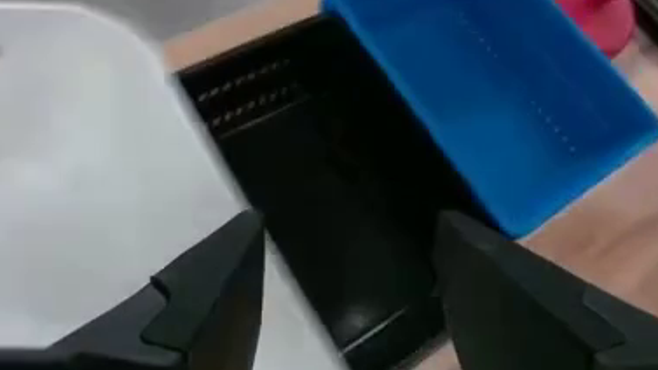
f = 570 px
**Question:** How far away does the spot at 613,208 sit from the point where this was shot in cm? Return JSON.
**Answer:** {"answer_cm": 52.5}

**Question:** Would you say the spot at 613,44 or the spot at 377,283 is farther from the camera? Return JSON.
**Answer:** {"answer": "spot at 613,44"}

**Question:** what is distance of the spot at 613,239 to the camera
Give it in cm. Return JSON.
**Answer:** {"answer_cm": 51.2}

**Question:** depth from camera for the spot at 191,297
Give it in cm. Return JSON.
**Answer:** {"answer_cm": 7.0}

